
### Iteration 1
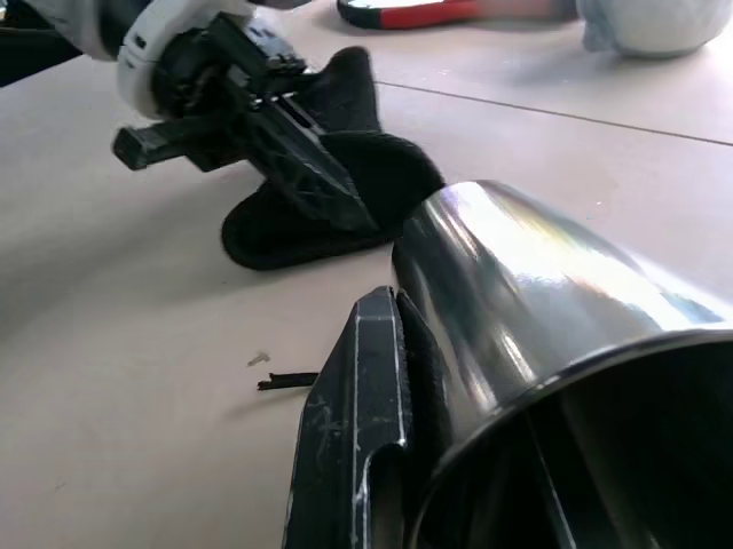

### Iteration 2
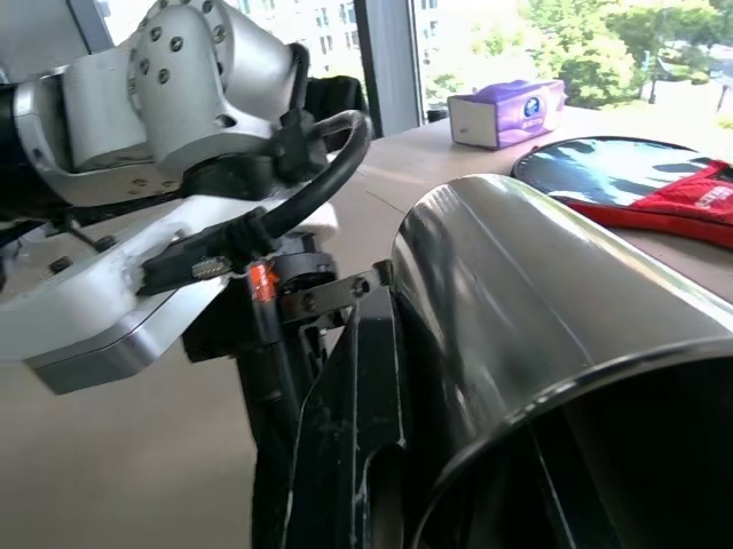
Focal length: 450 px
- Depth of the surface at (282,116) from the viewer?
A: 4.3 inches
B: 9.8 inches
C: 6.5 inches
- C
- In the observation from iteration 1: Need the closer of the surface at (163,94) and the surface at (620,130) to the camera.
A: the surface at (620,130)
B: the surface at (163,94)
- B
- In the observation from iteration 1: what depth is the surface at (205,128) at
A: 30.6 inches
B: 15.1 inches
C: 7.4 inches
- C
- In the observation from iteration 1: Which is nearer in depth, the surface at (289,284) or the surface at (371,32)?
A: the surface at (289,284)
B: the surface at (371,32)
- A
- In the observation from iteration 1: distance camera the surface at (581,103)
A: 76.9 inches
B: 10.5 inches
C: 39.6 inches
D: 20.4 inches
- B
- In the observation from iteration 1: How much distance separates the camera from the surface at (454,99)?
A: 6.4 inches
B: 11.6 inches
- B
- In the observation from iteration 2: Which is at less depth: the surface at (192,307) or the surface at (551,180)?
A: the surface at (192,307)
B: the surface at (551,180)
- A
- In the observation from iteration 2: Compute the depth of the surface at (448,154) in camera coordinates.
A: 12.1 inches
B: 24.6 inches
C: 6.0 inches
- B
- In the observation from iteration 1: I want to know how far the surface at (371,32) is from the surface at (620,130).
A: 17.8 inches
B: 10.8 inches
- B
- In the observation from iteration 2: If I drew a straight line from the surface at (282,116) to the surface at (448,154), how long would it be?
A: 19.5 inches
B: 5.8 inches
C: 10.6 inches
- A
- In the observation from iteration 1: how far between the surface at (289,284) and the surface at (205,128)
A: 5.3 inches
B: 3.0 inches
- B
